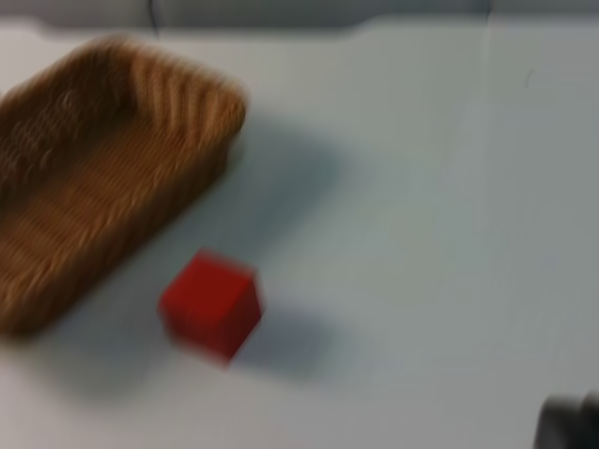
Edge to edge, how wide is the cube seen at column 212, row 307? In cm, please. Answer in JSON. {"answer_cm": 7.3}
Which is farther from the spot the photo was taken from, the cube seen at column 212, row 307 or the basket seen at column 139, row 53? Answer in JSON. {"answer": "basket"}
